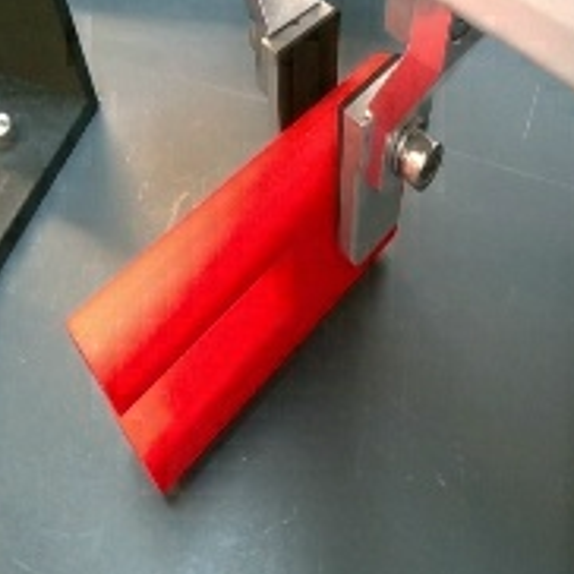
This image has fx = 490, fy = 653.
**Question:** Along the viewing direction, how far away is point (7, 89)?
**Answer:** 8.4 inches

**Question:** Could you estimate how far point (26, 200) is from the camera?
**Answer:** 7.4 inches

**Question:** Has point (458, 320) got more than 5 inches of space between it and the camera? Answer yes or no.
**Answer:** yes

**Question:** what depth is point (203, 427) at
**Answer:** 5.7 inches

